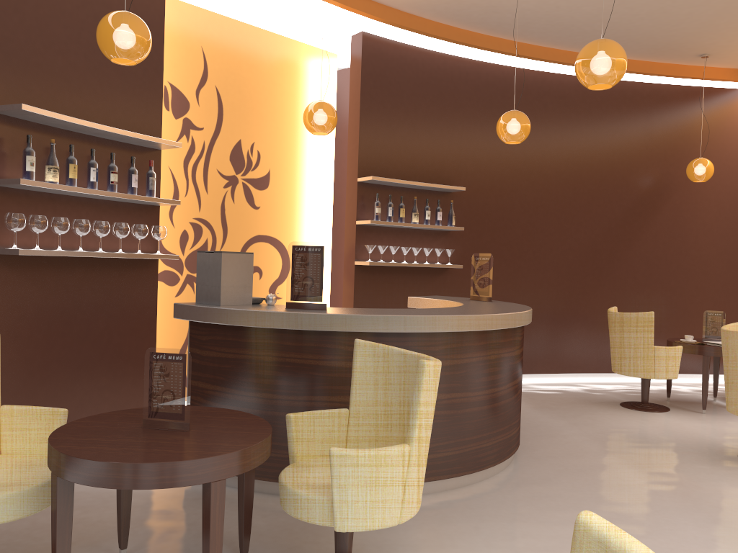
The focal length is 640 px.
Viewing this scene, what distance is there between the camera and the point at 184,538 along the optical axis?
3.17 meters

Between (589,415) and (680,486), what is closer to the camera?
(680,486)

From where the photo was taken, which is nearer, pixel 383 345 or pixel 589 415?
pixel 383 345

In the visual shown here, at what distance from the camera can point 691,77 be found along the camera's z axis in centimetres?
800

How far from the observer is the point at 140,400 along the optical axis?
16.5 feet

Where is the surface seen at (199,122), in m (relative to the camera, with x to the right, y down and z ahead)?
(-1.64, -1.49, 6.18)

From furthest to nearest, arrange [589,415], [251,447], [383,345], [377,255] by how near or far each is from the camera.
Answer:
[377,255]
[589,415]
[383,345]
[251,447]

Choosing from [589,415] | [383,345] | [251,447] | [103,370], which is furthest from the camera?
[589,415]

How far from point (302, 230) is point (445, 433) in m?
3.75

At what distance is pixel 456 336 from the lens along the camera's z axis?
3915 millimetres

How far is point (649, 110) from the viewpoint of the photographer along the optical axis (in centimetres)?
810

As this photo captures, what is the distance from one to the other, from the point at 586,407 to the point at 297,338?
393 cm

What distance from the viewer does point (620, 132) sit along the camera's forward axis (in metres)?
8.04

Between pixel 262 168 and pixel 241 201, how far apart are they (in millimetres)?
444

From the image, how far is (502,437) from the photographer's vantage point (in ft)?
14.0

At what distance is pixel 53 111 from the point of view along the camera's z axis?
169 inches

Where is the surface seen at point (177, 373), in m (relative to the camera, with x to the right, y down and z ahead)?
(-0.79, 0.40, 2.65)

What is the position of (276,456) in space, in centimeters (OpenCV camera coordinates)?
(-54, 106, 375)

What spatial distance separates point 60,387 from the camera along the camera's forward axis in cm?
442

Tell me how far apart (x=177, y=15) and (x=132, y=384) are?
344 centimetres

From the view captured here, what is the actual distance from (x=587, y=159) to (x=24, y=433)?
6.96 meters

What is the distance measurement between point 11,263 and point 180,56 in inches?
112

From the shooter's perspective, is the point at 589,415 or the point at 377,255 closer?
the point at 589,415
